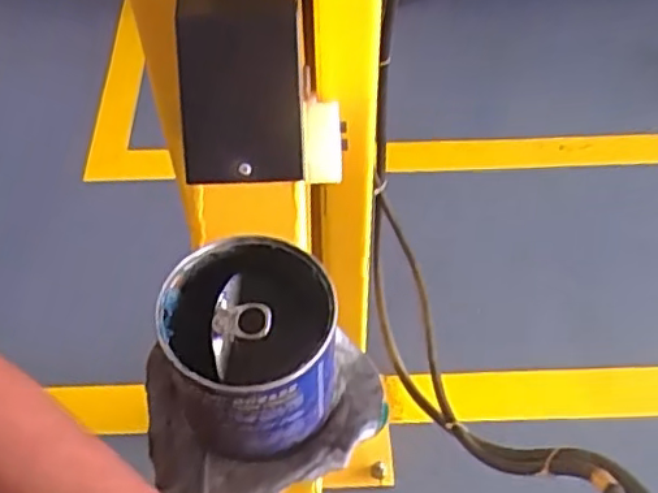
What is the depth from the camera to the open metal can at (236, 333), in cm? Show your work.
Edges: (248, 235), (248, 459)
True size across the view ≈ 13.5 cm
Apparent size = 459 − 235 = 224 px
Focal length ≈ 740 px
Depth = focal length × true size / apparent size = 740 × 13.5 / 224 = 44.6 cm
